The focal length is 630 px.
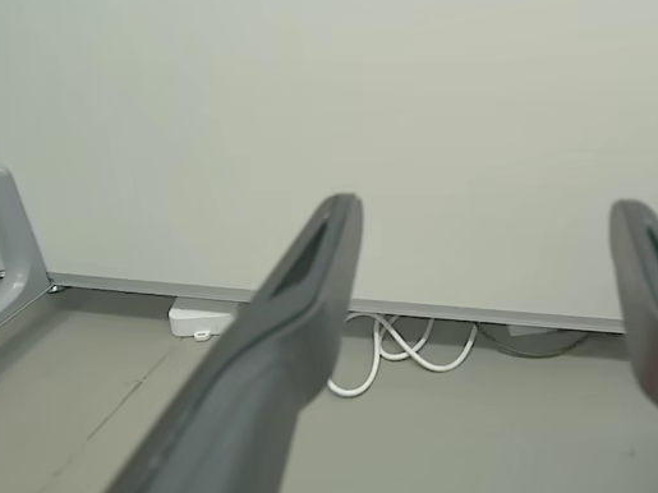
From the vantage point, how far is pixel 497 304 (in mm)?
767

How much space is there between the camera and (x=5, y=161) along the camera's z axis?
2.998ft

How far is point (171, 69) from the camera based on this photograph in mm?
752

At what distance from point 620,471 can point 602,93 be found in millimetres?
404

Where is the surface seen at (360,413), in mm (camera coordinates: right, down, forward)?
(40, 198, 781)

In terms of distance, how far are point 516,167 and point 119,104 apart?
47.3 centimetres

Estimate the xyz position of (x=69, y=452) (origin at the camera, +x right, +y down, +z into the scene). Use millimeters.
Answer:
(-280, 227, 806)

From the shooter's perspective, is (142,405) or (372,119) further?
(142,405)

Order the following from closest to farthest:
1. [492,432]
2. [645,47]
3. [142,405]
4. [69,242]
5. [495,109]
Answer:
[645,47] → [495,109] → [492,432] → [142,405] → [69,242]

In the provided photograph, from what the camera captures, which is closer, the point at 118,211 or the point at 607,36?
the point at 607,36

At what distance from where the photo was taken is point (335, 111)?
2.318 ft

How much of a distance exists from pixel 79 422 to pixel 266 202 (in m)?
0.335

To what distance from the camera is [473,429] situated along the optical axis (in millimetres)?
725

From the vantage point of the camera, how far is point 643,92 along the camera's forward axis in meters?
0.569

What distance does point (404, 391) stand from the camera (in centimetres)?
79.6

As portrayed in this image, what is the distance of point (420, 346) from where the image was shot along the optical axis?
85.0 centimetres

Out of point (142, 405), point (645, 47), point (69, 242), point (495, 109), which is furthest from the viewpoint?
point (69, 242)

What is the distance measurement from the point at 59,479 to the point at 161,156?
369 millimetres

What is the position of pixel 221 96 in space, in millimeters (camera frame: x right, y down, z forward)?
(-119, -171, 748)

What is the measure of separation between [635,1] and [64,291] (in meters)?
0.936

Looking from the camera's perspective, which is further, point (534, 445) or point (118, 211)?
point (118, 211)

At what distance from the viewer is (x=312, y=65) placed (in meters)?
0.687

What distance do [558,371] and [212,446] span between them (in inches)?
30.73
